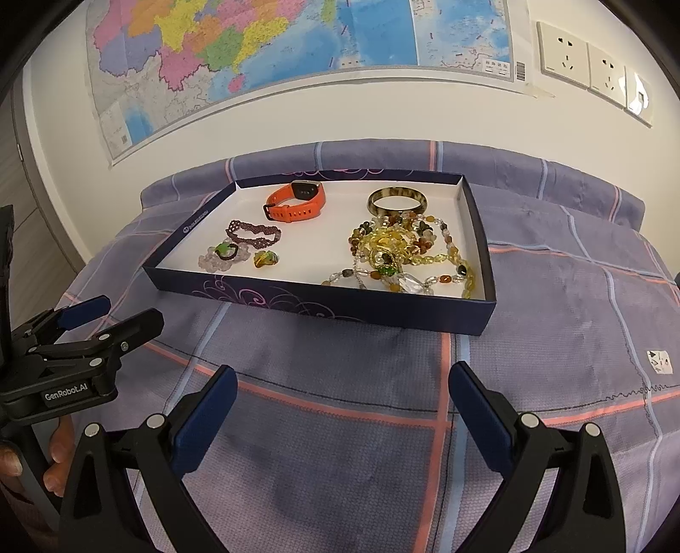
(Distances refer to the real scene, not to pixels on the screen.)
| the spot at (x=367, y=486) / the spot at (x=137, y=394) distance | 7 inches |
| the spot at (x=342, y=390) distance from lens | 5 inches |
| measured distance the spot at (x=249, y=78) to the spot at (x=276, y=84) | 2 inches |
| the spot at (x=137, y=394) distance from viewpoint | 6 inches |
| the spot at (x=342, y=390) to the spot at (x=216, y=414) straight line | 3 inches |
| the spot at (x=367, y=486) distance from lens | 4 inches |
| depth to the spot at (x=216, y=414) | 3 inches |
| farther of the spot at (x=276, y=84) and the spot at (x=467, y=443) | the spot at (x=276, y=84) |
